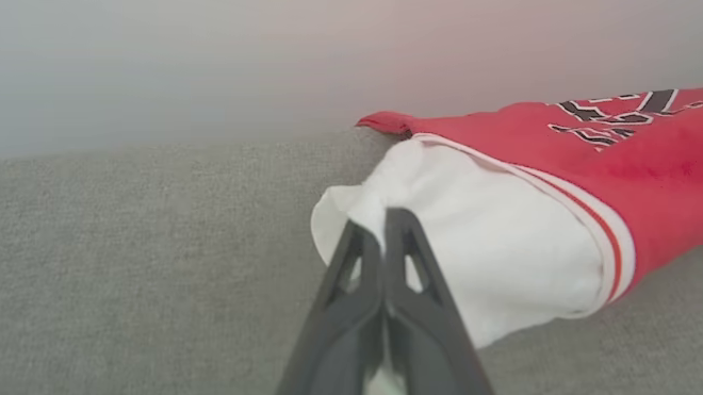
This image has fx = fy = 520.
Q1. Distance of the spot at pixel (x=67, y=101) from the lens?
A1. 0.378 metres

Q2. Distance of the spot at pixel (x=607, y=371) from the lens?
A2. 0.209 metres

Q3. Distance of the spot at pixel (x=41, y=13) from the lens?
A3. 0.317 metres

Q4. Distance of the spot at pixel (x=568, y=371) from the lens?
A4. 0.210 metres

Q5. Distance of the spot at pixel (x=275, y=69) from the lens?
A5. 0.369 metres

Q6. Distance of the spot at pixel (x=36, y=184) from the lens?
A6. 0.282 metres

